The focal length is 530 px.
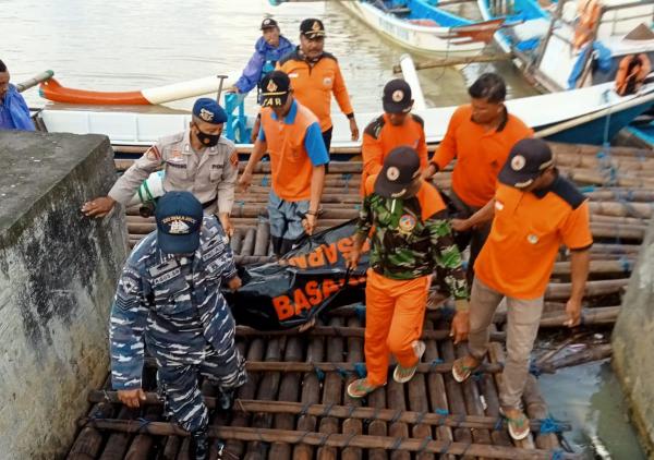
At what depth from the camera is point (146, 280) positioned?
2.60 meters

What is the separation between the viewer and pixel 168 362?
2885 millimetres

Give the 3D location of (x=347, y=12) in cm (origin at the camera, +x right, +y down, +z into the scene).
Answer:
(83, -894, 2195)

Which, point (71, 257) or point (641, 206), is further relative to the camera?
point (641, 206)

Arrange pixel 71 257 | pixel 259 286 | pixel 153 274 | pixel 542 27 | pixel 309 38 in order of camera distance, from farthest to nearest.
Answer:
pixel 542 27
pixel 309 38
pixel 259 286
pixel 71 257
pixel 153 274

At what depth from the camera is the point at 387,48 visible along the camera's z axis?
17.4m

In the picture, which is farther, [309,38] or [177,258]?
[309,38]

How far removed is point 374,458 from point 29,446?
6.39 ft

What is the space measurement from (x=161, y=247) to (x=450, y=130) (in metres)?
2.38

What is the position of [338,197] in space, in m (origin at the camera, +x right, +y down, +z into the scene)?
(0.13, -0.37, 6.12)

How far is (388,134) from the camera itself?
415cm

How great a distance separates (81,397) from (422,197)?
2.53m

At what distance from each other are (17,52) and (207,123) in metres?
16.4

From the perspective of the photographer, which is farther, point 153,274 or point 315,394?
point 315,394

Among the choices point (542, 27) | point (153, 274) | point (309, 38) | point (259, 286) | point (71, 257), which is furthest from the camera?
point (542, 27)

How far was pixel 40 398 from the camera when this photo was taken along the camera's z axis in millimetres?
3020

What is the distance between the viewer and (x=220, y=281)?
10.1 ft

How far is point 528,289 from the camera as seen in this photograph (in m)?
3.06

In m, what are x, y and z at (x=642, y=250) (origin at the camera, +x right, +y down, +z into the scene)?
(2.18, 0.14, 3.70)

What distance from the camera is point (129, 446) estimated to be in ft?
11.0

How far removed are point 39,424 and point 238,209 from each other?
11.0 feet

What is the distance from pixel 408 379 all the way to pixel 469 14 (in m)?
17.1

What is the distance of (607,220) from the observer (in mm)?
5477
